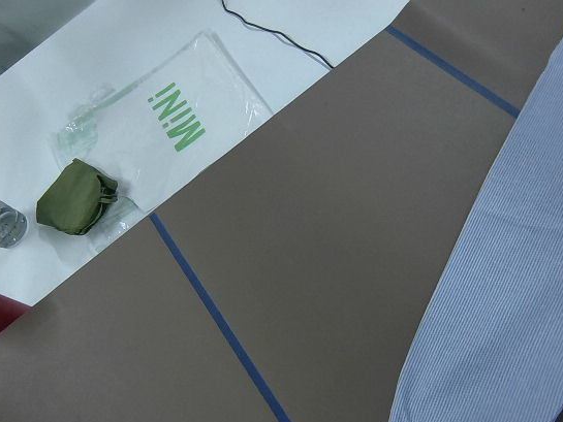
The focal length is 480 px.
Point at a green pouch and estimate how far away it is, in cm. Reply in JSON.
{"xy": [73, 203], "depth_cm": 77.3}
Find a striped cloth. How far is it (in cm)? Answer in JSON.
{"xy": [519, 327], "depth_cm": 44.1}
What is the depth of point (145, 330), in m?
0.56
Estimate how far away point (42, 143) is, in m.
0.92
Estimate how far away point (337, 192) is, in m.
0.56
